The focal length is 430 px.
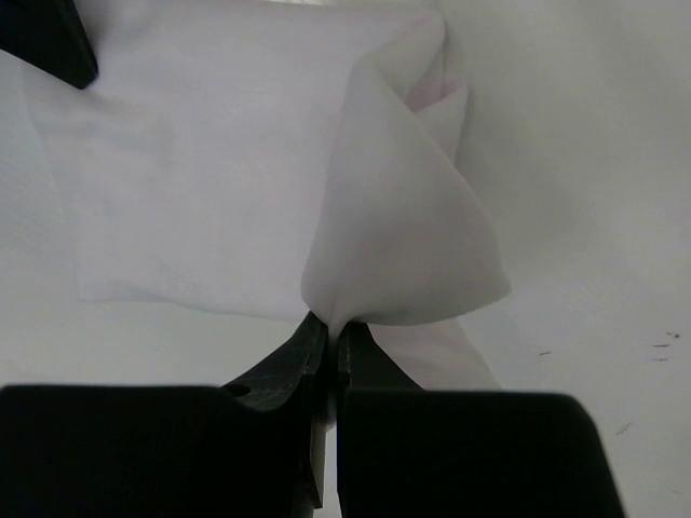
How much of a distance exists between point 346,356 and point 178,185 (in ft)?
0.546

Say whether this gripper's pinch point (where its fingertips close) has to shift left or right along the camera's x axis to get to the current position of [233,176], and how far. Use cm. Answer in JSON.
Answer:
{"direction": "left", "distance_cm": 5.7}

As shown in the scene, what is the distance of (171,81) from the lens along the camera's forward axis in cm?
19.6

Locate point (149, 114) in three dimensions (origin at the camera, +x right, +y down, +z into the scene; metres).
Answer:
(-0.099, -0.068, 0.202)

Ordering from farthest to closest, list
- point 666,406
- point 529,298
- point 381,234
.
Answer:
point 666,406 > point 529,298 > point 381,234

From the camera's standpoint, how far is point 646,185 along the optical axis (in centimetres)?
23.2

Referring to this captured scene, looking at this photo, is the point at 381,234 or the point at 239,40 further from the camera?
the point at 239,40

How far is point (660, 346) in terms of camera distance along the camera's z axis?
0.293m

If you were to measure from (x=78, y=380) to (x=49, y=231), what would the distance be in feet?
0.405

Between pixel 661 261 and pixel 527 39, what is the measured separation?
6.42 inches

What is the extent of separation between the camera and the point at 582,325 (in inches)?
11.11

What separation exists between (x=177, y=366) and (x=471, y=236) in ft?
0.756

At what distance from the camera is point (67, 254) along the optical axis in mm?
246

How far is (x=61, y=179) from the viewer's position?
0.218m

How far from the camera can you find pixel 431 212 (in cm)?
14.9

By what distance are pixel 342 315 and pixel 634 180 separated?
19.8 centimetres

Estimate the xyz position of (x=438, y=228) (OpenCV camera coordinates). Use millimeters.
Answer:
(30, -10, 152)

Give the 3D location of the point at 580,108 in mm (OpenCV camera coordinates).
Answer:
(113, -74, 210)

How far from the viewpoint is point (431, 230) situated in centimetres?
15.0

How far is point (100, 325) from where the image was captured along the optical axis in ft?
0.902

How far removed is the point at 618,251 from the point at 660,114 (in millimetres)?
80

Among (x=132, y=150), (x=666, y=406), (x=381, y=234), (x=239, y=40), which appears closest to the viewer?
(x=381, y=234)

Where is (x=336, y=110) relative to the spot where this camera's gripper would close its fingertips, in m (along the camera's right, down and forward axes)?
(-0.003, -0.090, 0.057)

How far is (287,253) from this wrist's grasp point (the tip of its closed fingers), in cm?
9.7

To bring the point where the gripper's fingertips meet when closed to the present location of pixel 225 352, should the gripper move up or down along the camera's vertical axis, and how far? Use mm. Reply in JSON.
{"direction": "down", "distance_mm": 47}

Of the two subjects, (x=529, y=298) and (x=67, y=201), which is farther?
(x=529, y=298)

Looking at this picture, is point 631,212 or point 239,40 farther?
point 631,212
